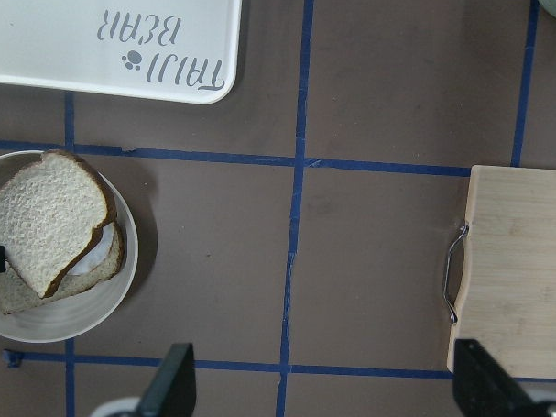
How far is it, along the gripper's heading, from the fingertips to the plate seen at (77, 319)? Report lengths in cm. No need to be exact. Leave out the unit.
=> 29
Does the plate seen at (77, 319) sit on the left-hand side of the gripper in this picture? Write 1 for yes and 0 for no.
=> 1
